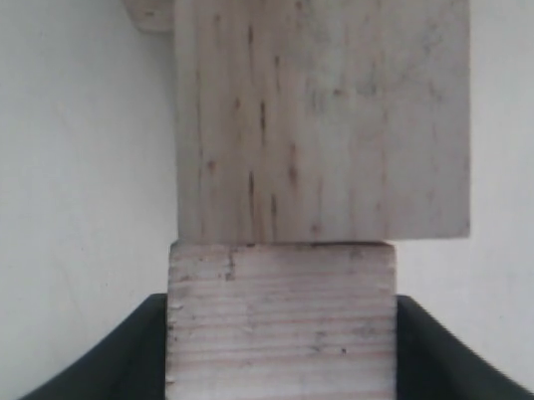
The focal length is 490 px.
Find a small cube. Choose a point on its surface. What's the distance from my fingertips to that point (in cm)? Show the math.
Where the fingertips would meet: at (275, 325), depth ≈ 12.0 cm
Small cube: at (280, 383), depth ≈ 9.0 cm
Ahead = object depth − fingertip depth = 9.0 − 12.0 = -3.0 cm
Right of the fingertips ≈ 0.1 cm
Down from the fingertips ≈ 0.3 cm
Distance = √(ahead² + right² + down²) = √((-3.0)² + 0.1² + 0.3²) = 3.0 cm
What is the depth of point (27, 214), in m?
0.144
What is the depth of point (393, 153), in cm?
8.6
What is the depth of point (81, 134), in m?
0.145
